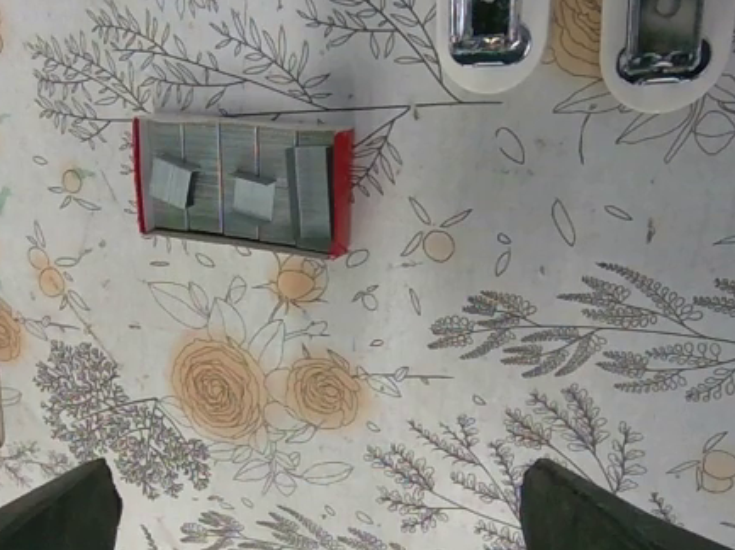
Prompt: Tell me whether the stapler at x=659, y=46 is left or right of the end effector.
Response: Right.

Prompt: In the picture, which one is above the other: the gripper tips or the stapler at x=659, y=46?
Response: The stapler at x=659, y=46.

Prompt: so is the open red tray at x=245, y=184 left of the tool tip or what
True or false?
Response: True.

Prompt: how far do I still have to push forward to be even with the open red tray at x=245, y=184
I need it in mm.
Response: ~103 millimeters.

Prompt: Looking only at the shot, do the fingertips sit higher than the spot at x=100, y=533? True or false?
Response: True.

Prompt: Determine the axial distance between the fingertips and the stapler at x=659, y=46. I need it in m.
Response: ~0.08 meters.

